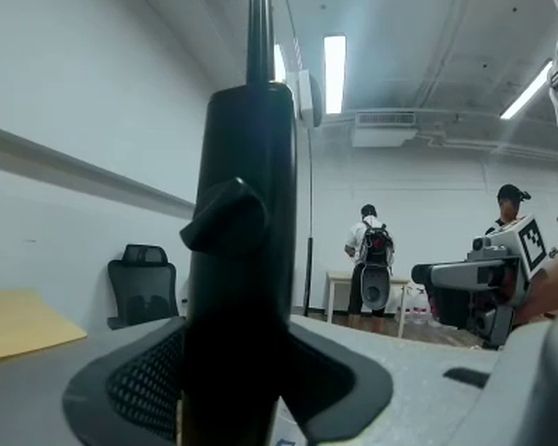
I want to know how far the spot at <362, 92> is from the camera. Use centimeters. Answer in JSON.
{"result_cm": 298.2}
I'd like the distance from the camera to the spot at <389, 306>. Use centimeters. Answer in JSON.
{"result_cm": 336.9}
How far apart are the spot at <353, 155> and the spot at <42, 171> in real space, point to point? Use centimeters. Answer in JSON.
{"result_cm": 423.1}
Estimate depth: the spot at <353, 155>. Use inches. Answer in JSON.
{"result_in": 151.7}
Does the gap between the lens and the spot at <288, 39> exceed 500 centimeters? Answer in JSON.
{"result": false}
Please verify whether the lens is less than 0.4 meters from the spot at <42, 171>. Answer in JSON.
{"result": false}
